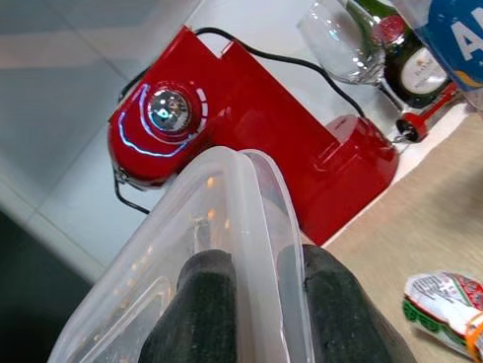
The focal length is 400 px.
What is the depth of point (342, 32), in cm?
49.5
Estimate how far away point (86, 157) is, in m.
0.643
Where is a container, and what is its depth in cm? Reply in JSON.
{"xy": [237, 207], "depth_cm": 9.7}
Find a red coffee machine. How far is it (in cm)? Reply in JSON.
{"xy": [197, 101], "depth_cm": 42.9}
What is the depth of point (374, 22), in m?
0.473
